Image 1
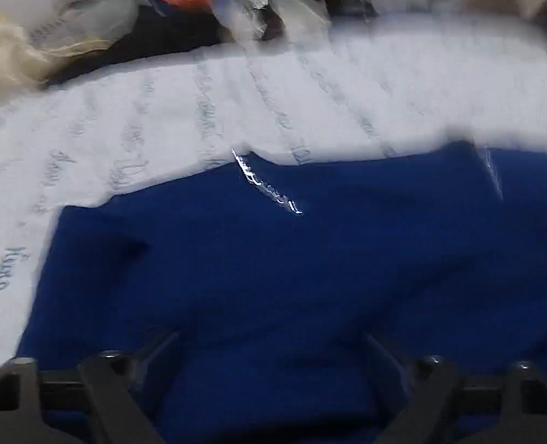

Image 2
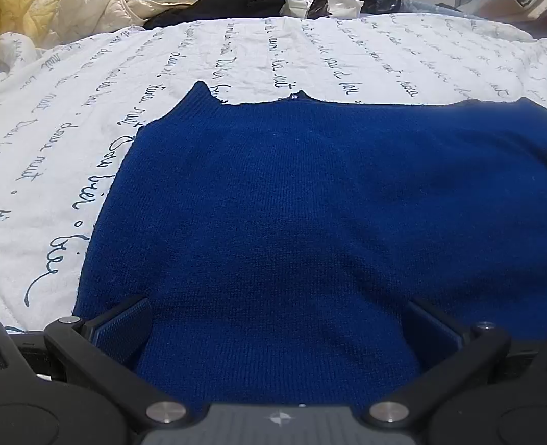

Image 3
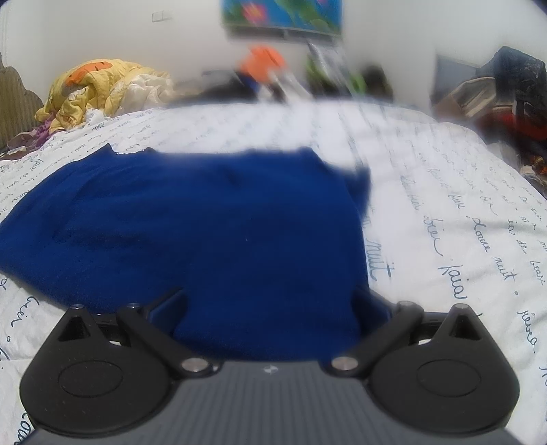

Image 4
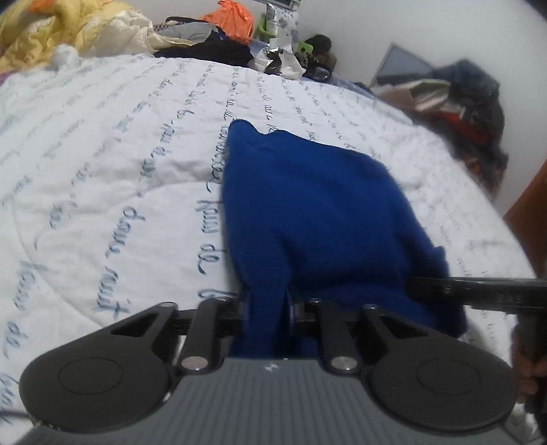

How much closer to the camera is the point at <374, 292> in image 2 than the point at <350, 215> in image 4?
2.4 in
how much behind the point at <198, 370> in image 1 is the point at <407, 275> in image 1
~1.3 in
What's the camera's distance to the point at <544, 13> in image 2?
~45.2 in
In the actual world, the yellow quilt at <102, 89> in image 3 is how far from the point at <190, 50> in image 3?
~55.7 in
